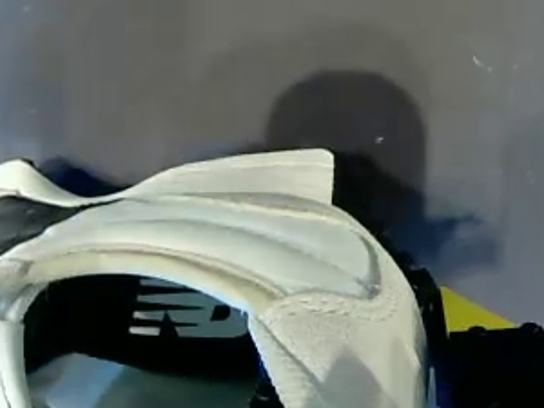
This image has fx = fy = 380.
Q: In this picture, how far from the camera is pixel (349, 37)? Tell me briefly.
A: Somewhere near 6.0 inches.
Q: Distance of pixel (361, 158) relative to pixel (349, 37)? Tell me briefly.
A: It's about 2.1 inches.
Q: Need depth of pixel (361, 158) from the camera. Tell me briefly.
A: I'd say 6.4 inches.
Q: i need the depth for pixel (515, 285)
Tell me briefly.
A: Its depth is about 6.4 inches.
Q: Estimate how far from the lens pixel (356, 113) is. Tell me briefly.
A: It's roughly 6.2 inches from the lens.
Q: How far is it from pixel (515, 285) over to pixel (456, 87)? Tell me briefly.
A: Close to 4.2 inches.
